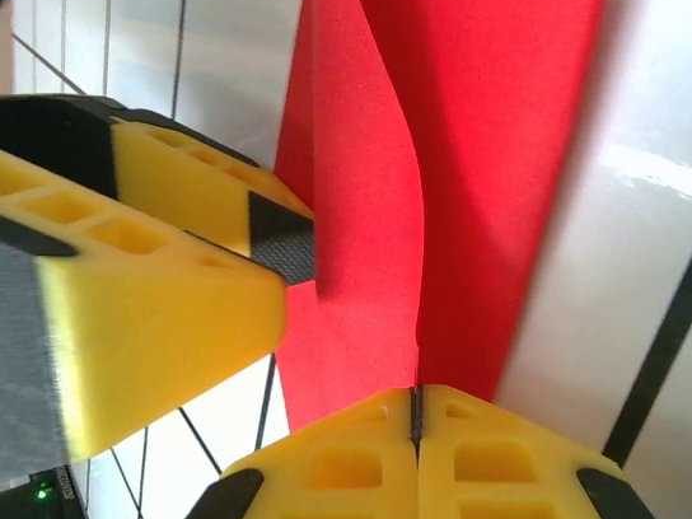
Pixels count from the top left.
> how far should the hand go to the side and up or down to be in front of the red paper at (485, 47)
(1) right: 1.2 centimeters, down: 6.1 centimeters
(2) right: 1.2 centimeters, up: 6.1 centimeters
2
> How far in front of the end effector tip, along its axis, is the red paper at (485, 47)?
3.0 centimeters
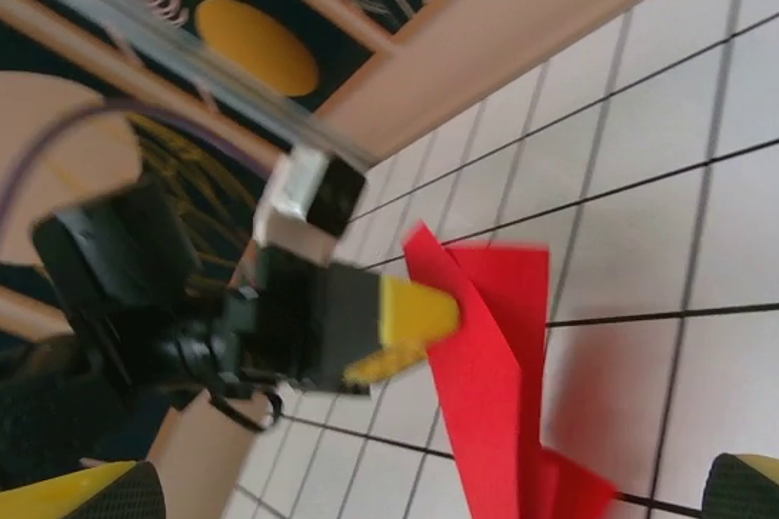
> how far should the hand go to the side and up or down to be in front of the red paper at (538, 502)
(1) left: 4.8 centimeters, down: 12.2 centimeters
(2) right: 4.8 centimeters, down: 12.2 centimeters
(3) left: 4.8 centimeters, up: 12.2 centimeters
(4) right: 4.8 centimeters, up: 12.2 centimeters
2
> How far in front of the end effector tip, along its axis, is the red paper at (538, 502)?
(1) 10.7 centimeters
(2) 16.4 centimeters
1
